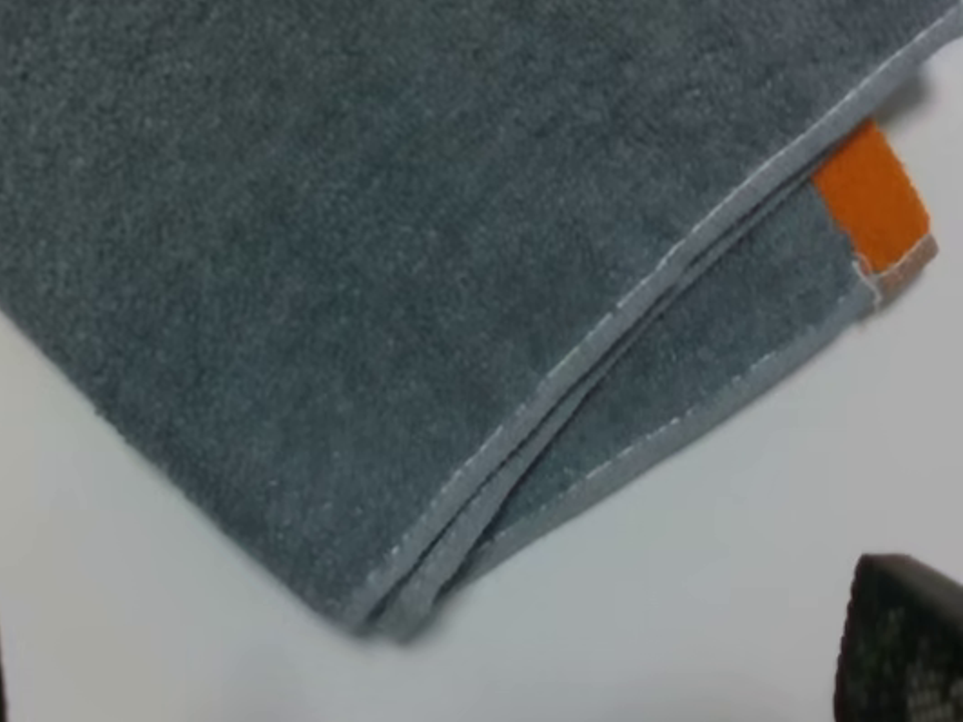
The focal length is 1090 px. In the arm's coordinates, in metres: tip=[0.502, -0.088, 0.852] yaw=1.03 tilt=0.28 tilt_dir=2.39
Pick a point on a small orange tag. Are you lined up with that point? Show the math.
Small orange tag: at (873, 202)
Spot straight below the gripper: (367, 448)
Error right in the picture: about 0.107 m
Error up in the picture: about 0.053 m
Picture right, in the arm's axes = (cos(yaw), sin(yaw)) = (cos(1.03), sin(1.03)) = (0.515, 0.857)
Picture up, in the arm's axes = (-sin(yaw), cos(yaw)) = (-0.857, 0.515)
Move = error right * picture right + error up * picture up = 0.107 * (0.515, 0.857) + 0.053 * (-0.857, 0.515) = (0.010, 0.119) m
Target = tip + move = (0.502, -0.088) + (0.010, 0.119) = (0.512, 0.031) m
Length of the move = sqrt(0.010^2 + 0.119^2) = 0.119 m
Lined up (within 0.02 m)? 0.119 >= 0.02, so no
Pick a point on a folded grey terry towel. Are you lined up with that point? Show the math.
Folded grey terry towel: at (349, 238)
Spot straight below the gripper: (367, 448)
Error right in the picture: about -0.004 m
Error up in the picture: about 0.045 m
Picture right, in the arm's axes = (cos(yaw), sin(yaw)) = (cos(1.03), sin(1.03)) = (0.515, 0.857)
Picture up, in the arm's axes = (-sin(yaw), cos(yaw)) = (-0.857, 0.515)
Move = error right * picture right + error up * picture up = -0.004 * (0.515, 0.857) + 0.045 * (-0.857, 0.515) = (-0.041, 0.020) m
Target = tip + move = (0.502, -0.088) + (-0.041, 0.020) = (0.461, -0.068) m
Length of the move = sqrt((-0.041)^2 + 0.020^2) = 0.046 m
Lined up (within 0.02 m)? 0.046 >= 0.02, so no
